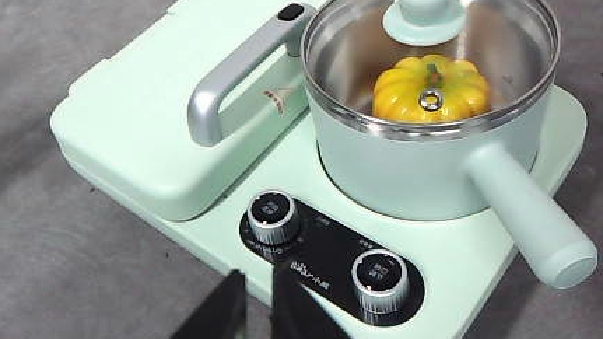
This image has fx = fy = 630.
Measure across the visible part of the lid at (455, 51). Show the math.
Physical size ≈ 15.2 cm
Opposite edges: (302, 51), (557, 51)
Size in the image = 557 - 302 = 255 px
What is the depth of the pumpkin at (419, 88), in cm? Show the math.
Physical size ≈ 7.5 cm
Opposite edges: (374, 88), (488, 88)
Size in the image = 488 - 374 = 114 px
Distance from the camera = focal length × physical size / size in the image = 630 × 7.5 / 114 = 41.4 cm
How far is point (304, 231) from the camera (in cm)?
42.1
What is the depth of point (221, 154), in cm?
44.5
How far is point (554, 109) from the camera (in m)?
0.451
